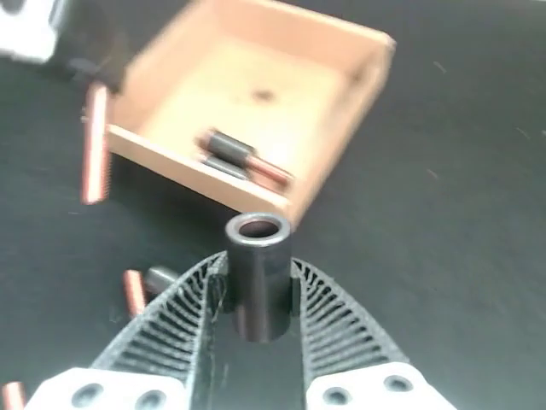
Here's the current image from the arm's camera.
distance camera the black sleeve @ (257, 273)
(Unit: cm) About 11.5 centimetres.
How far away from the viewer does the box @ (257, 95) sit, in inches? About 12.1 inches.
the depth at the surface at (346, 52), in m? About 0.298 metres.
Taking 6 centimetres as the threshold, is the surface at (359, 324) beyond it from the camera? Yes.
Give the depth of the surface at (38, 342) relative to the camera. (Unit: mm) About 229 millimetres.
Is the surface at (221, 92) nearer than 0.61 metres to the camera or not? Yes.
